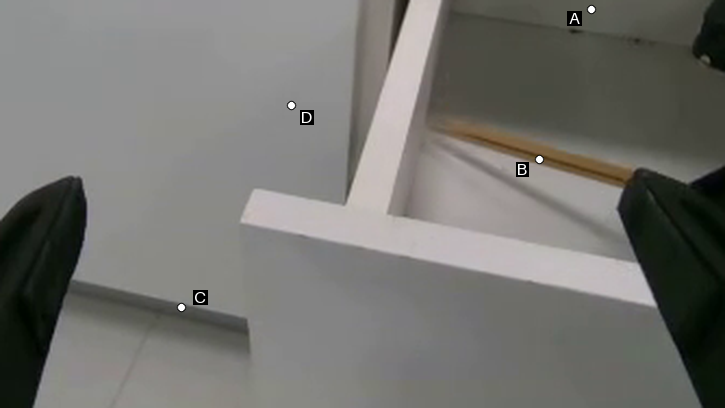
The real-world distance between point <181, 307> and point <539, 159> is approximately 471 millimeters.
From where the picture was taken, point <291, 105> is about 501 millimeters away.
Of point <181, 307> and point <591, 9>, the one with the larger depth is point <181, 307>.
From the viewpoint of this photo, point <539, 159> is 518 millimeters away.
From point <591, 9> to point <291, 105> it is 283 millimeters.
